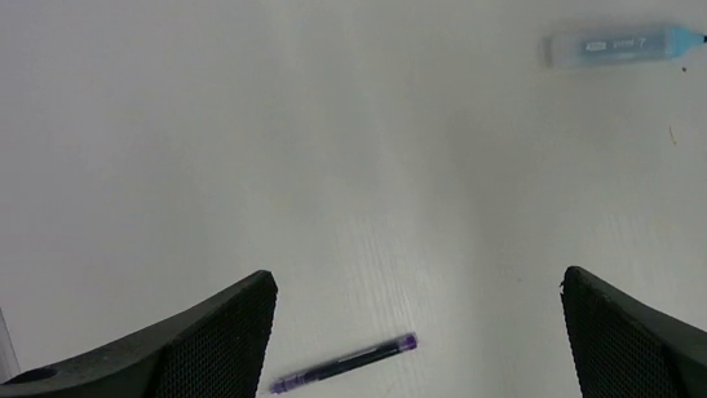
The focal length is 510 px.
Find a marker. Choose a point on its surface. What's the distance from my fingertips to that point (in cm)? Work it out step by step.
Where the fingertips would meet: at (415, 278), depth ≈ 14.9 cm
Marker: at (406, 343), depth ≈ 36.8 cm
Ahead = object depth - fingertip depth = 36.8 - 14.9 = 21.9 cm
Right of the fingertips ≈ -0.9 cm
Down from the fingertips ≈ 7.4 cm
Straight-line distance = √(ahead² + right² + down²) = √(21.9² + (-0.9)² + 7.4²) = 23.1 cm
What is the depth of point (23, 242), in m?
0.386
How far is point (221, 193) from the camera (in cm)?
37.2
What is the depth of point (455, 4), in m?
0.351
